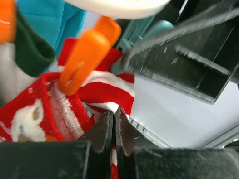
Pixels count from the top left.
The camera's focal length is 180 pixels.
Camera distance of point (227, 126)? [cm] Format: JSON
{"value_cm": 63.7}

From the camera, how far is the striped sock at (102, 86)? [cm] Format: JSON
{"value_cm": 13.3}

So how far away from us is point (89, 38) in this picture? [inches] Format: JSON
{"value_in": 3.7}

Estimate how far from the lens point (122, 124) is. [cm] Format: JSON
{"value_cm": 10.5}

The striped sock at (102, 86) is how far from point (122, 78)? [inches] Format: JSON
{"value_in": 0.8}

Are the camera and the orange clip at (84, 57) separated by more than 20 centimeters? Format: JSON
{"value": false}

